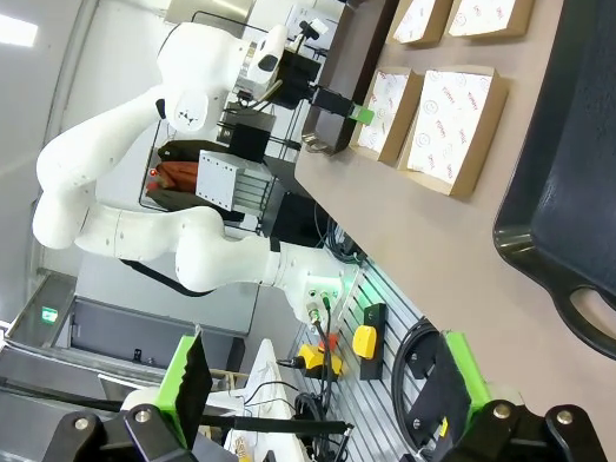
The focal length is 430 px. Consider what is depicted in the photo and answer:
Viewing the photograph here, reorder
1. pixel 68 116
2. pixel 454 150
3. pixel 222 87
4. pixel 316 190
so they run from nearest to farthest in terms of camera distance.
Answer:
1. pixel 454 150
2. pixel 222 87
3. pixel 316 190
4. pixel 68 116

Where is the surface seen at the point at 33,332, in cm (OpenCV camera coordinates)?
(-275.7, 103.1, 360.3)

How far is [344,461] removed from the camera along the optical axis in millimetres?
748

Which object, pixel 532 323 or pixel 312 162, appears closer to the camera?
pixel 532 323

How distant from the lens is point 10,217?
3072mm

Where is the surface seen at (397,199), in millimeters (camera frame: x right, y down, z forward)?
(125, -43, 588)

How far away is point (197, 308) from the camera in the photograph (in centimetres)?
465.1

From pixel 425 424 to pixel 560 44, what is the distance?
0.55 meters

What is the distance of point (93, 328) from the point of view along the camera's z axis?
443.4 cm

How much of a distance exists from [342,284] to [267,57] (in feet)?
1.84

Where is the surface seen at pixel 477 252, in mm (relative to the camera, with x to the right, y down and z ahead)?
(171, 22, 409)

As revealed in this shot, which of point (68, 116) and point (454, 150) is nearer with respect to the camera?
point (454, 150)

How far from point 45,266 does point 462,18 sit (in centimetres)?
493.6

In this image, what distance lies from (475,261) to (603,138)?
0.18 meters

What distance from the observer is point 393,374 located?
2.325 ft

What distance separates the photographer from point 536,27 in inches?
14.71

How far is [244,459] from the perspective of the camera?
1.13 meters

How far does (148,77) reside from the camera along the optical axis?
3.79m

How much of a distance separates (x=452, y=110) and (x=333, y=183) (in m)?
0.39

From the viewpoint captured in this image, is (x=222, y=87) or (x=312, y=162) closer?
(x=222, y=87)

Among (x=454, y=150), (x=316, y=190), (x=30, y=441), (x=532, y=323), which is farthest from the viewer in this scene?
(x=30, y=441)

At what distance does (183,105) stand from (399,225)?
37.6 centimetres

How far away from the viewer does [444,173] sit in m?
0.46
